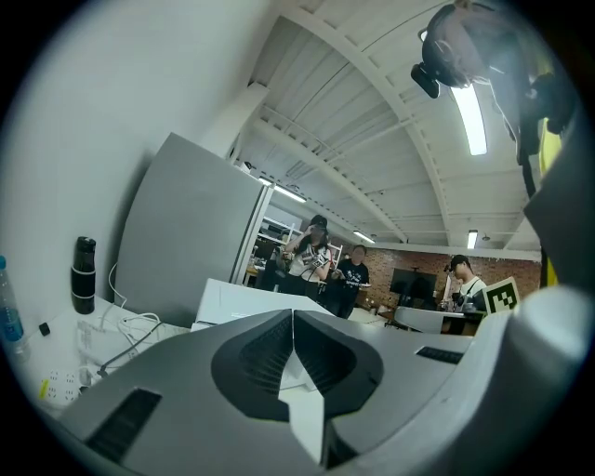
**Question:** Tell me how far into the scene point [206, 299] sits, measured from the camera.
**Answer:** approximately 0.29 m

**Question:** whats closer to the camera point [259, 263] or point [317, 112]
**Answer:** point [317, 112]

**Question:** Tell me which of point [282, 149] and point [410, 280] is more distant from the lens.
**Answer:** point [410, 280]

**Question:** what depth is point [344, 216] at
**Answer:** approximately 4.47 m

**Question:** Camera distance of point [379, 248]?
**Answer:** approximately 4.74 m

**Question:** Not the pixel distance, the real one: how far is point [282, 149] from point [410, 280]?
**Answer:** approximately 4.78 m

